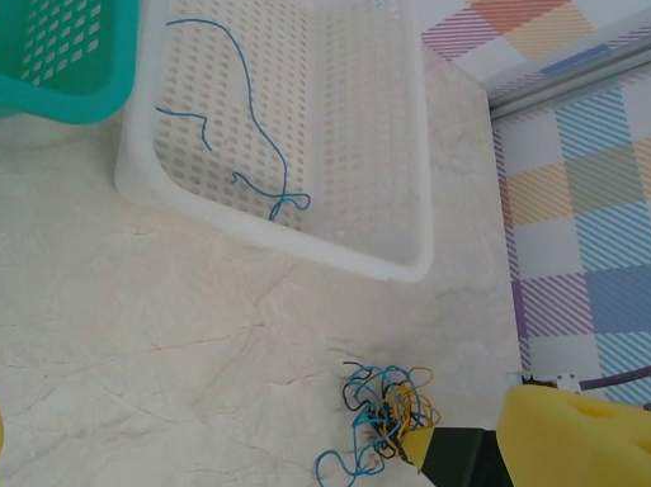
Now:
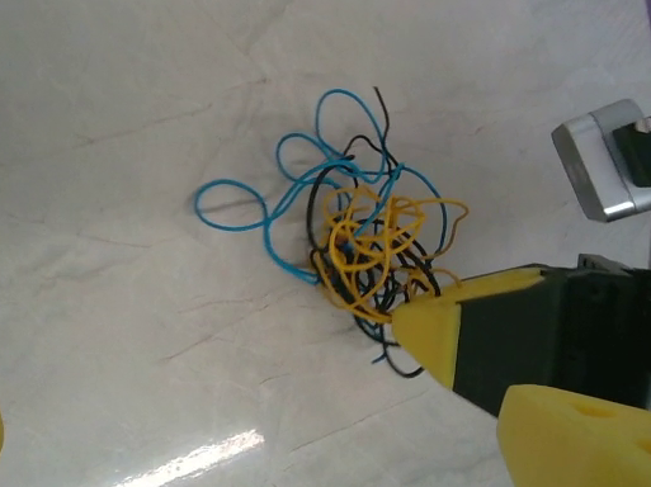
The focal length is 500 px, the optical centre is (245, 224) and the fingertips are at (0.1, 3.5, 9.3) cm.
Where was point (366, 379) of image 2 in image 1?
out of view
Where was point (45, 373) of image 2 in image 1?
out of view
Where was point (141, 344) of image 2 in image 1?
out of view
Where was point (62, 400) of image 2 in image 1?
out of view
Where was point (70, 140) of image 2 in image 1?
[147, 346]
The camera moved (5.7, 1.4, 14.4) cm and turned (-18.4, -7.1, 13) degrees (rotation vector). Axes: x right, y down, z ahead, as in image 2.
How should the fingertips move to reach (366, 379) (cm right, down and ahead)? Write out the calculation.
Match in image 1: out of view, so can't triangulate
Estimated depth ≈ 27.2 cm
Right of the camera = (x − centre x) × depth ÷ focal length = (366 − 245) × 27.2 ÷ 500 = 6.6 cm
Down from the camera = (y − centre y) × depth ÷ focal length = (379 − 224) × 27.2 ÷ 500 = 8.4 cm
Offset = (right, down, depth) − fingertips = (6.6, 8.4, 27.2) − (0.1, 3.5, 9.3) = (6.5, 4.9, 17.9) cm
Between the fingers? no
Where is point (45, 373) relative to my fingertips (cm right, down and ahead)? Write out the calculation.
Match in image 1: out of view, so can't triangulate
Estimated depth ≈ 19.2 cm
Right of the camera = (x − centre x) × depth ÷ focal length = (45 − 245) × 19.2 ÷ 500 = -7.7 cm
Down from the camera = (y − centre y) × depth ÷ focal length = (373 − 224) × 19.2 ÷ 500 = 5.7 cm
Offset = (right, down, depth) − fingertips = (-7.7, 5.7, 19.2) − (0.1, 3.5, 9.3) = (-7.8, 2.2, 9.9) cm
Between the fingers? no
